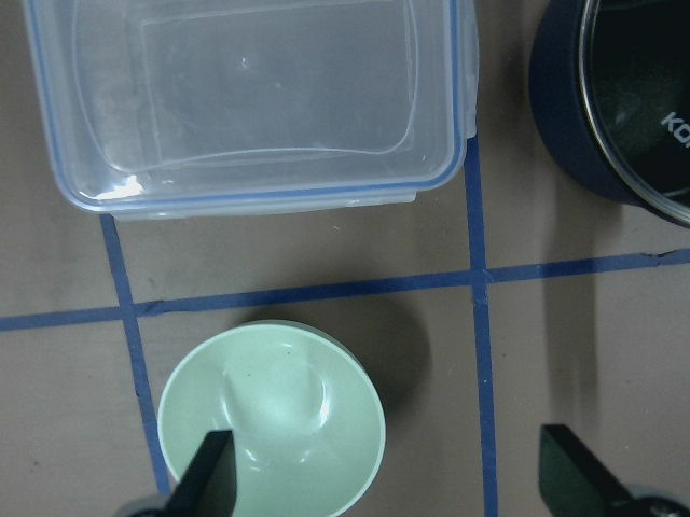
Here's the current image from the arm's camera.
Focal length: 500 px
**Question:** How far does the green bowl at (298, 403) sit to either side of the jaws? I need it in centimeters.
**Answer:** left: 4.6 centimeters

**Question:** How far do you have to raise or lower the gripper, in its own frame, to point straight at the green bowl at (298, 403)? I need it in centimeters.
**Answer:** down: 6.3 centimeters

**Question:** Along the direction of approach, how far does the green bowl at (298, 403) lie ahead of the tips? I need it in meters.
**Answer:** 0.180 meters

